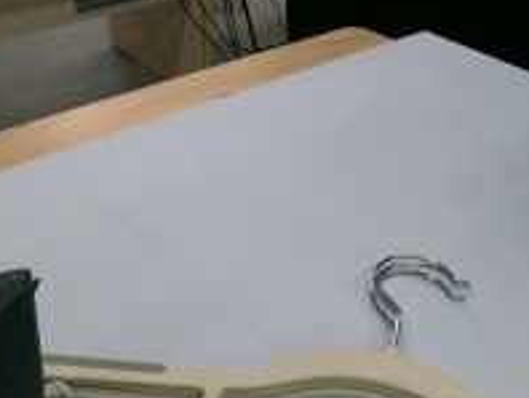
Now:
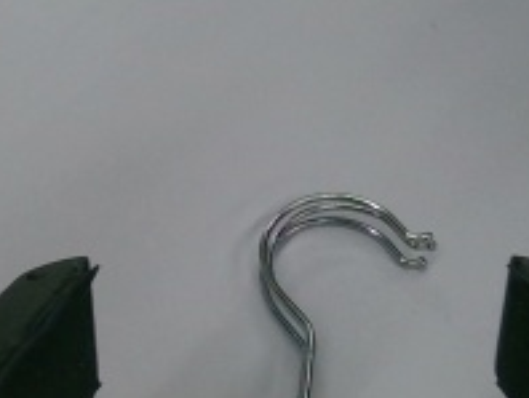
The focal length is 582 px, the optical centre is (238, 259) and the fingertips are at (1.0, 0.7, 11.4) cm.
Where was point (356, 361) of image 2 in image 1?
[423, 335]
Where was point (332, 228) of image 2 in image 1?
[408, 276]
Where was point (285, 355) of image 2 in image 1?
[383, 328]
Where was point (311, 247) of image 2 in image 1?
[397, 284]
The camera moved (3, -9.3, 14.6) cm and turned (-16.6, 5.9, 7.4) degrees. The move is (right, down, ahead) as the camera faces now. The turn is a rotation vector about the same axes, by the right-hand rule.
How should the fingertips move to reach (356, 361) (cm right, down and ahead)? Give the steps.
Same point in image 1: (423, 335)
Lens distortion: small
Corrected for the turn = (423, 335) rotated by (16.6, -5.9, -7.4) degrees = (357, 145)
Parallax in y = 145 − 361 = -216 px
Pixels from centre = 145 − 259 = -114 px
Depth = (focal length × move down − pixels from centre × move ahead) / parallax = (582 × (-9.3) − (-114) × 14.6) / (-216) = (-5412.6 − (-1664.4)) / (-216) = -3748.2 / (-216) = 17.4 cm
Right of the camera = (x − centre x) × depth / focal length = (356 − 238) × 17.4 / 582 = 3.5 cm
Down from the camera = (y − centre y) × depth / focal length = (361 − 259) × 17.4 / 582 = 3.0 cm
From the fingertips = (right, down, depth) − fingertips = (3.5, 3.0, 17.4) − (1.0, 0.7, 11.4) = (2.5, 2.3, 6.0) cm
Between the fingers? no
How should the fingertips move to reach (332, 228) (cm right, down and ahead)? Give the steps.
Same point in image 1: (408, 276)
Lens distortion: small
Corrected for the turn = (408, 276) rotated by (16.6, -5.9, -7.4) degrees = (339, 87)
Parallax in y = 87 − 228 = -141 px
Pixels from centre = 87 − 259 = -172 px
Depth = (focal length × move down − pixels from centre × move ahead) / parallax = (582 × (-9.3) − (-172) × 14.6) / (-141) = (-5412.6 − (-2511.2)) / (-141) = -2901.4 / (-141) = 20.6 cm
Right of the camera = (x − centre x) × depth / focal length = (332 − 238) × 20.6 / 582 = 3.3 cm
Down from the camera = (y − centre y) × depth / focal length = (228 − 259) × 20.6 / 582 = -1.1 cm
From the fingertips = (right, down, depth) − fingertips = (3.3, -1.1, 20.6) − (1.0, 0.7, 11.4) = (2.3, -1.8, 9.2) cm
Between the fingers? no
